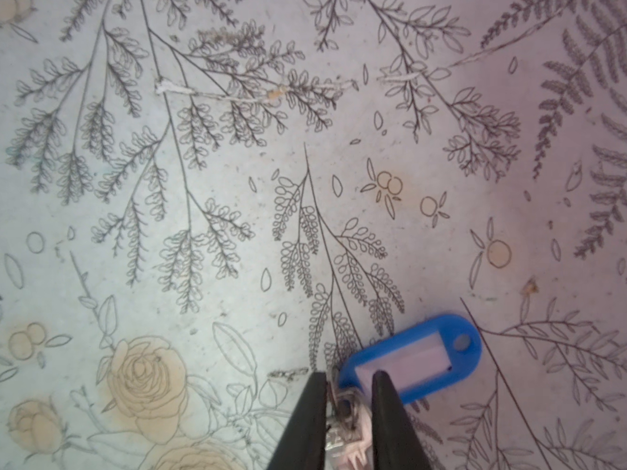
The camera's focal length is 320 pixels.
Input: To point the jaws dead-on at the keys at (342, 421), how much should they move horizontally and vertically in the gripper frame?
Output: 0.1 centimeters to the left and 1.5 centimeters down
